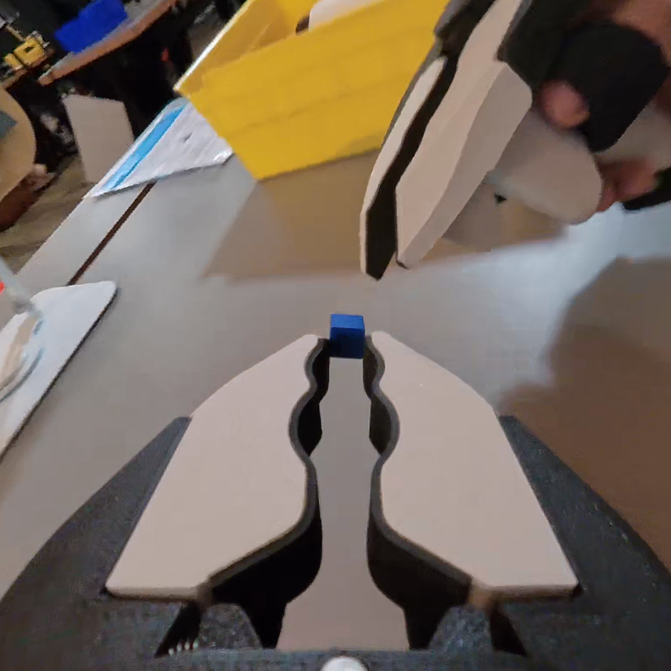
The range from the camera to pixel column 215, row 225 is 0.46 meters.
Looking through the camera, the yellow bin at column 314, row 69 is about 0.36 meters away.
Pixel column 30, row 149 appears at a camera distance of 0.40 meters.
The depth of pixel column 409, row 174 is 0.14 meters.
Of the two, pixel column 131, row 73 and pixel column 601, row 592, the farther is pixel column 131, row 73.
